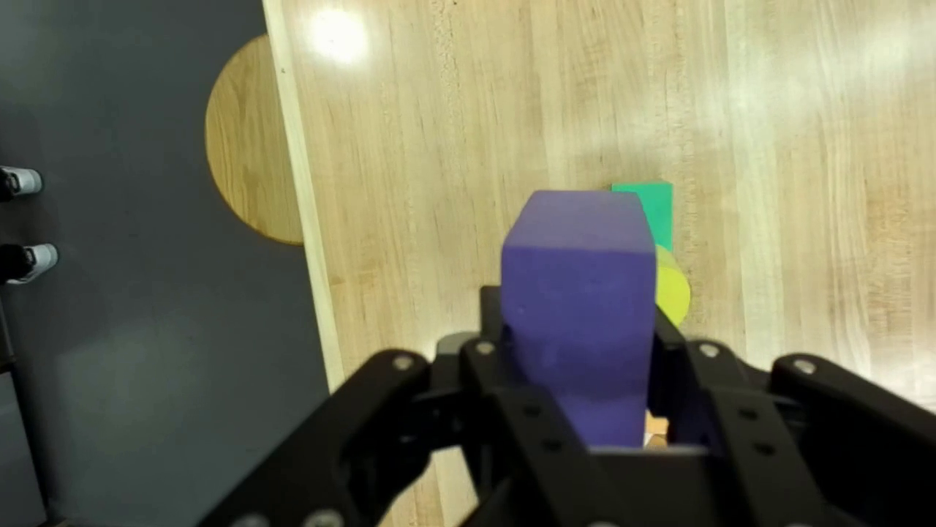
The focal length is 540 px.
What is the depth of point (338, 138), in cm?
47.3
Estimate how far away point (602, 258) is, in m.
0.131
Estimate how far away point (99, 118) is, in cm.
184.5
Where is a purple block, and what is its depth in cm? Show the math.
Position in the image: (580, 253)
Edge pixels: (503, 316), (654, 319)
Size in pixels = √((654 − 503)² + (319 − 316)²) = 151 px
Real size ≈ 3.7 cm
Distance = focal length × real size ÷ size in pixels = 540 × 3.7 ÷ 151 = 13.2 cm
